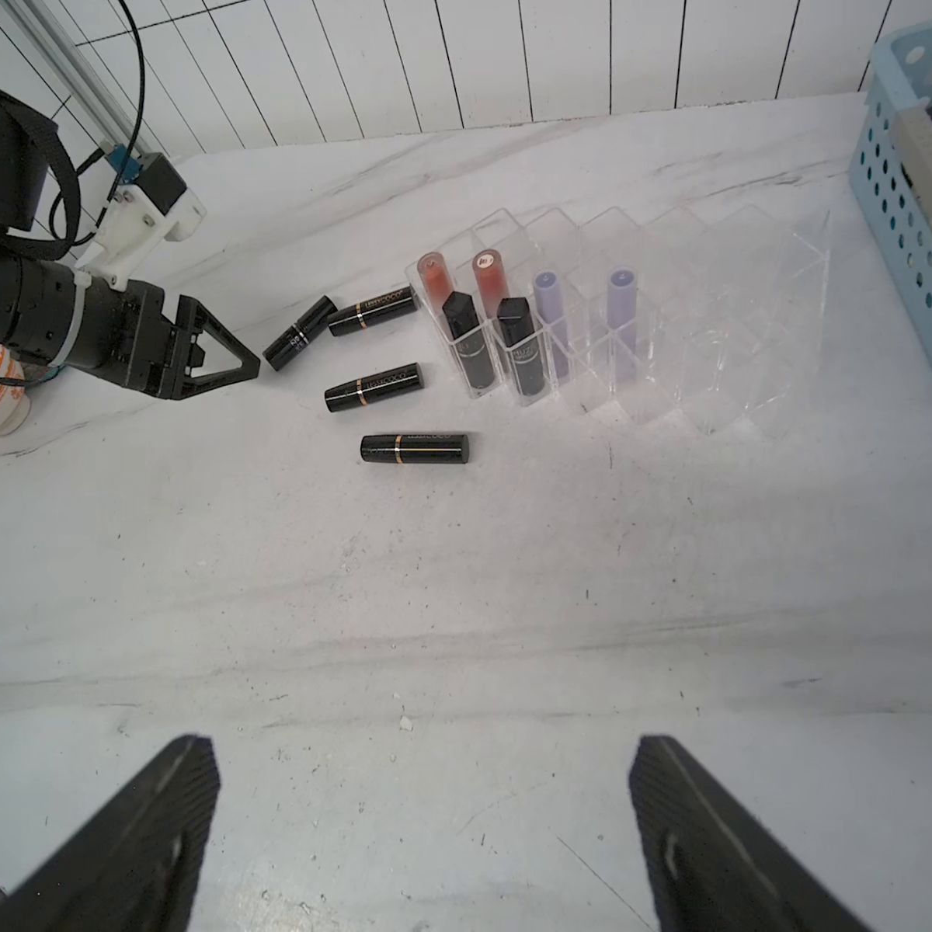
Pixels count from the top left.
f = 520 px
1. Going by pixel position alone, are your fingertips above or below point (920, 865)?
Above
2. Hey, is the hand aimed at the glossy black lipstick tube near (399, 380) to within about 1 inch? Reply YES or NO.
NO
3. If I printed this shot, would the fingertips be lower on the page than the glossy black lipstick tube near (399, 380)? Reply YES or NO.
YES
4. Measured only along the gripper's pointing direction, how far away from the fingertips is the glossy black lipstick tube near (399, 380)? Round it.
Approximately 13 inches
